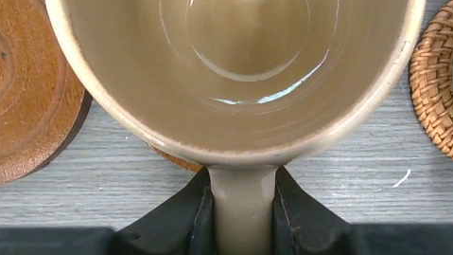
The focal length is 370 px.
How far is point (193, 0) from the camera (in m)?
0.150
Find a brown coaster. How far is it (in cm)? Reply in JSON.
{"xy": [20, 102], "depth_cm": 16.7}
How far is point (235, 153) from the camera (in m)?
0.087
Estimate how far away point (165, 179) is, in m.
0.181
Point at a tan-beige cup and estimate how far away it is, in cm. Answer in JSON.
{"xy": [240, 27], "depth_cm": 15.7}
